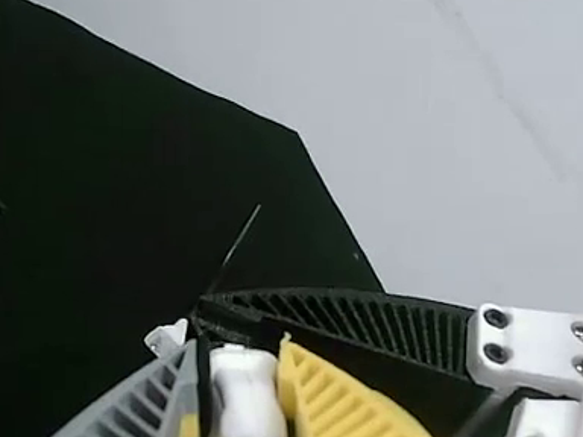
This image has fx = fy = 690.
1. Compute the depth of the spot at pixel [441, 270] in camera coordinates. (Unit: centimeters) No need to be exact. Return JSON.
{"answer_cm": 68}
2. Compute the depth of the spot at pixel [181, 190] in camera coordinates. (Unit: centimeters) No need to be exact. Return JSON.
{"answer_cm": 51}
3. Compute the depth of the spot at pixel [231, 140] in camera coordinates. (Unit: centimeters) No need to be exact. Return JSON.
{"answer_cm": 60}
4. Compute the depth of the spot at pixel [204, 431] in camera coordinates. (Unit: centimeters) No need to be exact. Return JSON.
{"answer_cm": 11}
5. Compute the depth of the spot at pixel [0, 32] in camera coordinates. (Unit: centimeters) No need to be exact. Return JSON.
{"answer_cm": 46}
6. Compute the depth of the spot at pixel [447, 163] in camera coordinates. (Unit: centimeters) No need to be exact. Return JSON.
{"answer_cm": 66}
